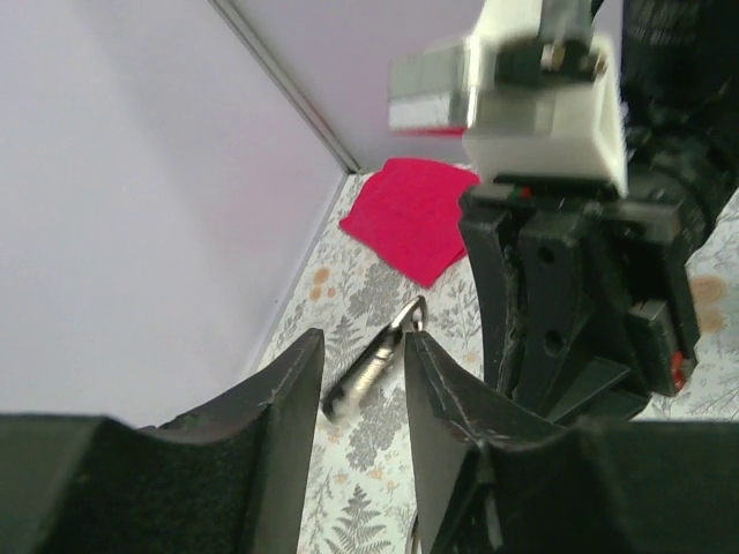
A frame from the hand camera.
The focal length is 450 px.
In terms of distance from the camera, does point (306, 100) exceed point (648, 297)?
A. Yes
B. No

A

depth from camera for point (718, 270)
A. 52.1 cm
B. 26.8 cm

A

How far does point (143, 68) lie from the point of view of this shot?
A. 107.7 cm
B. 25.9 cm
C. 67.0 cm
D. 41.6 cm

C

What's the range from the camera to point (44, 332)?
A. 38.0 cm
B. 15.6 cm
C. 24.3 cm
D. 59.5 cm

D

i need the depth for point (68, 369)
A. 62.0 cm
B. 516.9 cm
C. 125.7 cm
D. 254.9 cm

A

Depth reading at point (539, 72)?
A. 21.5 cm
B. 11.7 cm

B

